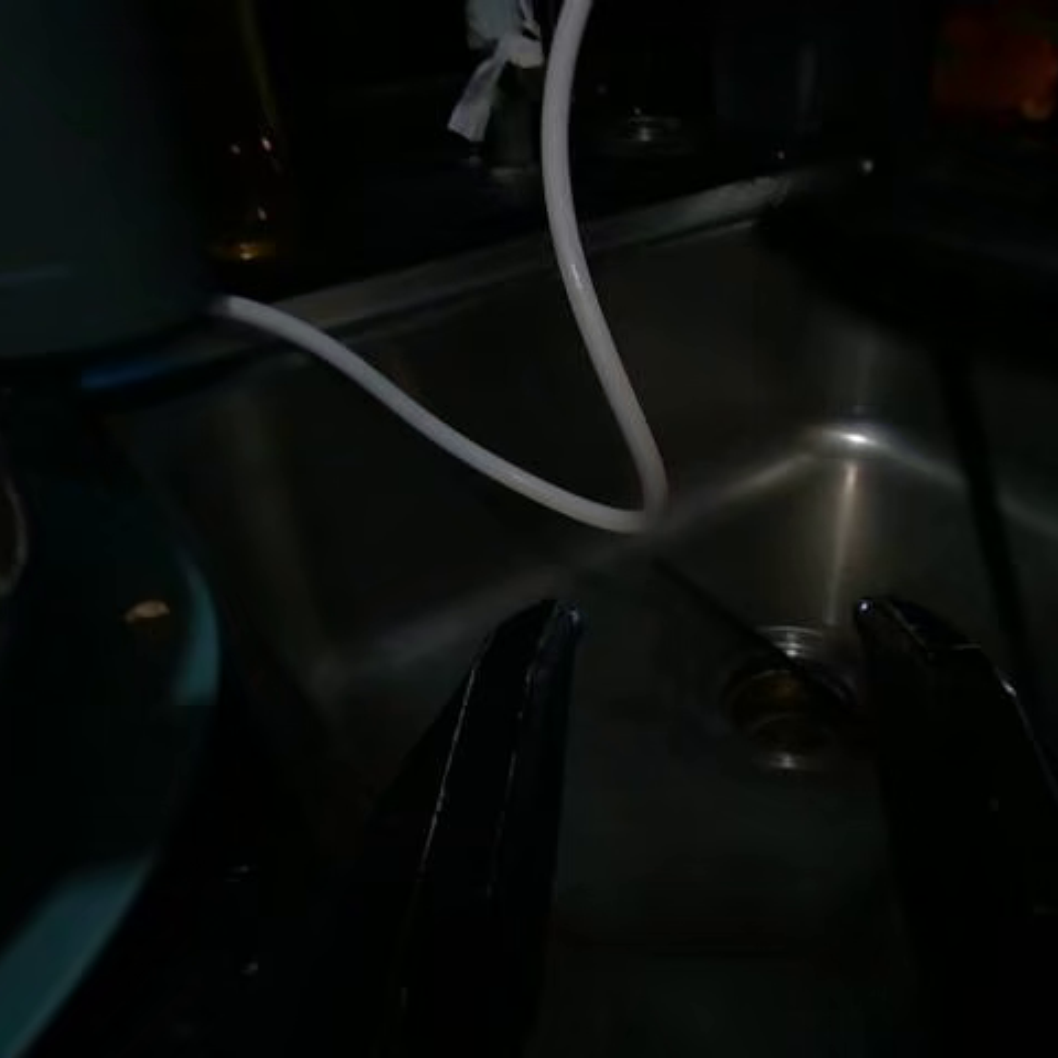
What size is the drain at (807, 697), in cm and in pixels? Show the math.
Actual span ≈ 7.9 cm
Endpoints: (723, 708), (854, 691)
Span in pixels = √((854 − 723)² + (708 − 691)²) = 132 px
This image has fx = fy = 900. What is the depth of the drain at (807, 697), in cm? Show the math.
Distance = focal length × actual span ÷ span in pixels = 900 × 7.9 ÷ 132 = 53.9 cm
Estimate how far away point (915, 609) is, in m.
0.102
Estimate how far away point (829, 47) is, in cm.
61.7
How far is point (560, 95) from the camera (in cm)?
36.6
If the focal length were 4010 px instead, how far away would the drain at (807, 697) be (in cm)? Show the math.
Distance = focal length × actual span ÷ span in pixels = 4010 × 7.9 ÷ 132 = 240.0 cm
